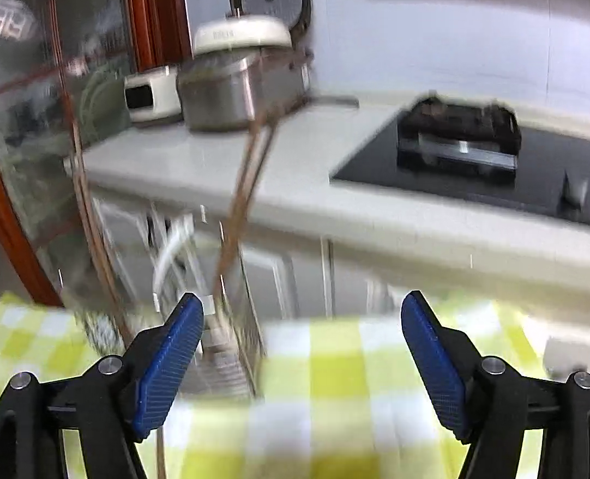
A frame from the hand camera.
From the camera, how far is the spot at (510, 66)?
It's about 62.8 cm away.
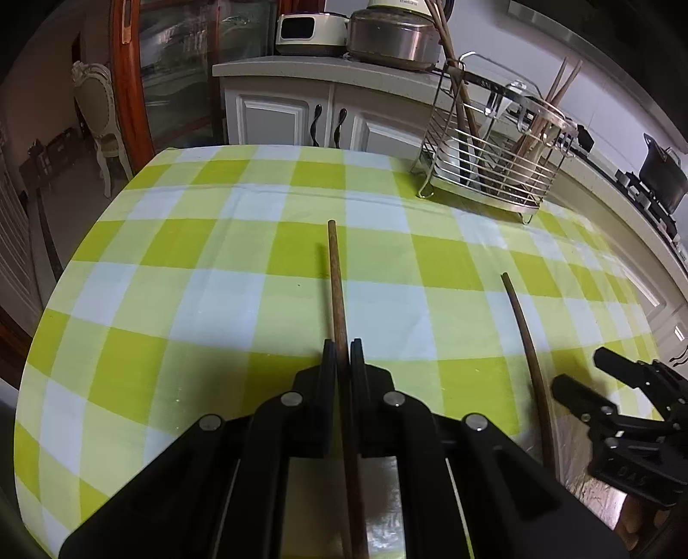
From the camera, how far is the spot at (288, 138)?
It's about 63.1 cm away.
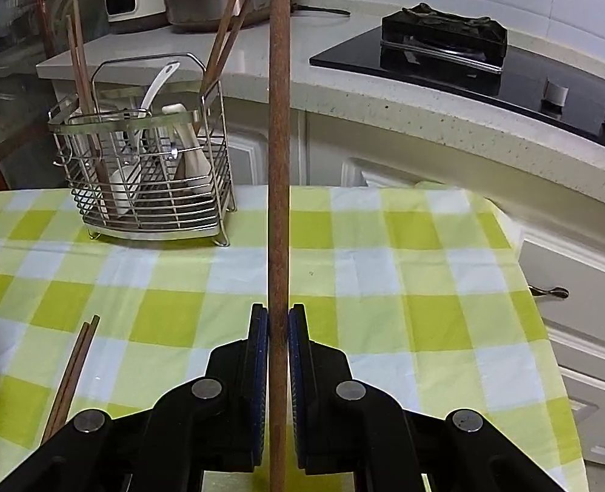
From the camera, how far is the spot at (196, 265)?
It's about 34.4 cm away.
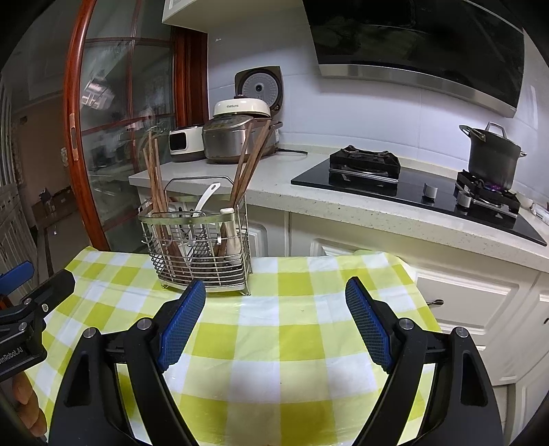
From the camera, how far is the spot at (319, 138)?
It's about 92.9 cm away.
